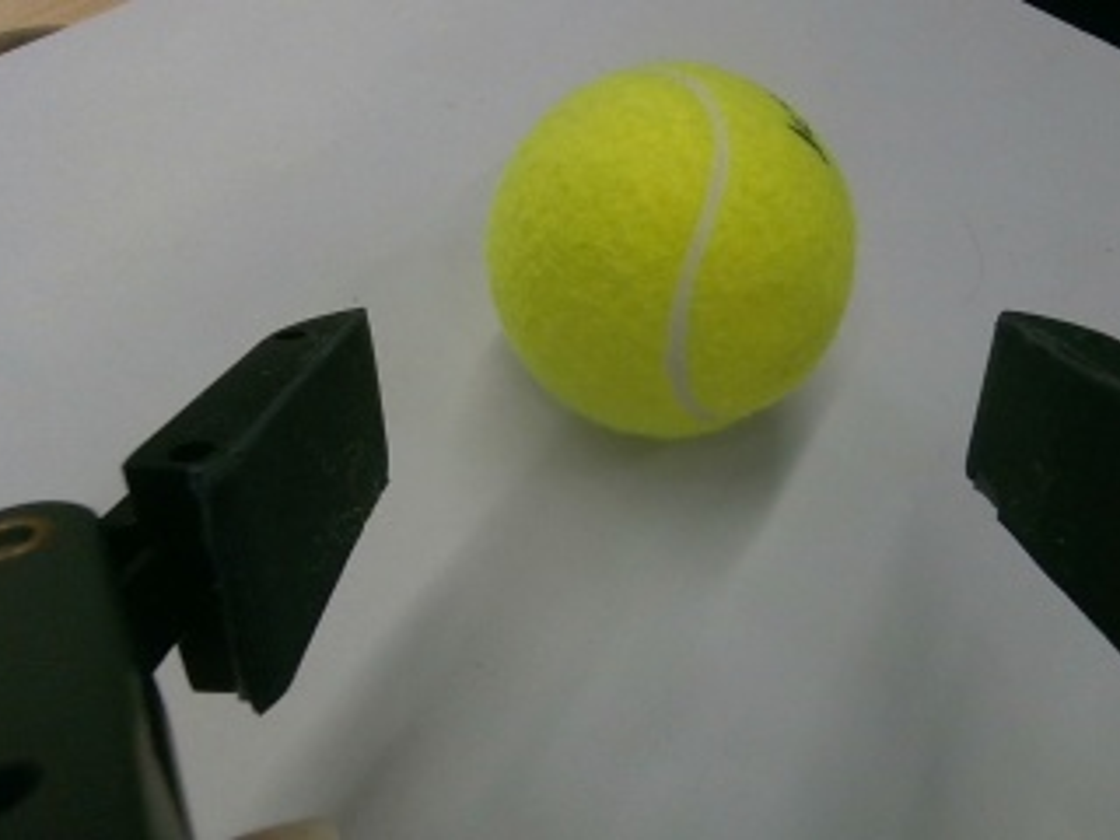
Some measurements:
Would the tennis ball located at column 673, row 232 make it through a 4 inches-wide passage?
yes
